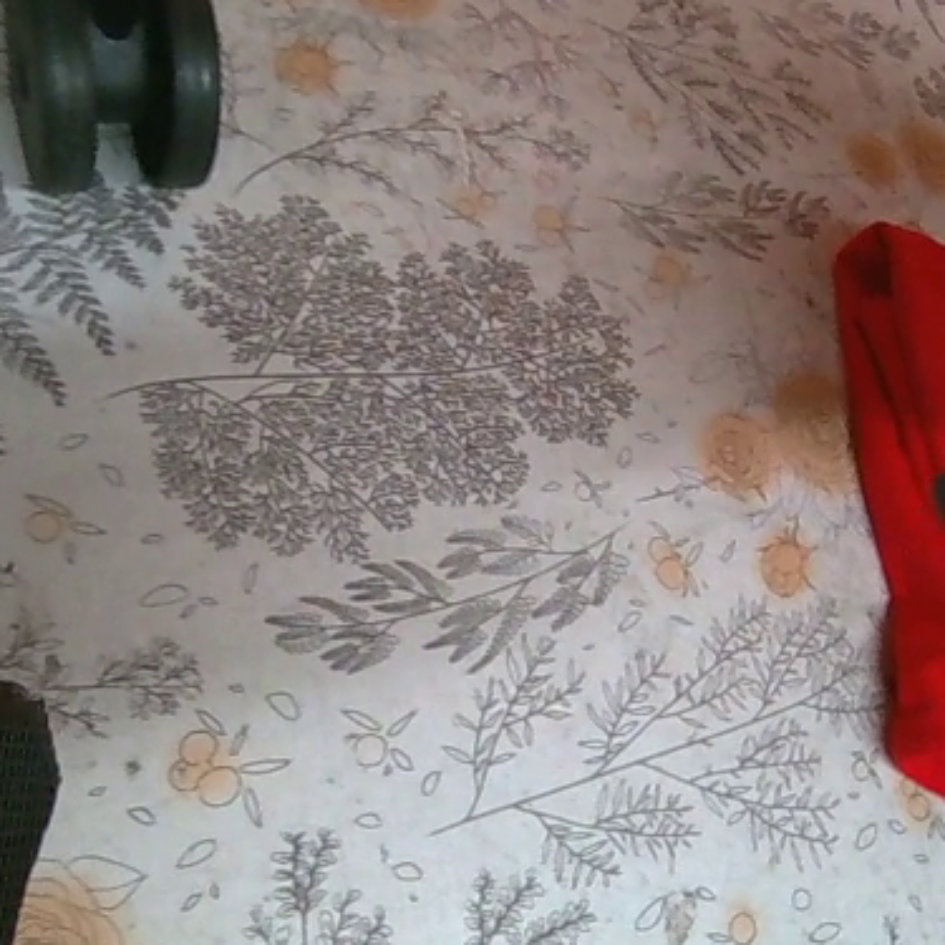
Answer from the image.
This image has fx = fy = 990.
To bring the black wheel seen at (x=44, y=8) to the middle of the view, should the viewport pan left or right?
Left

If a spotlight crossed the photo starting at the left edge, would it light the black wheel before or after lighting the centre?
Before

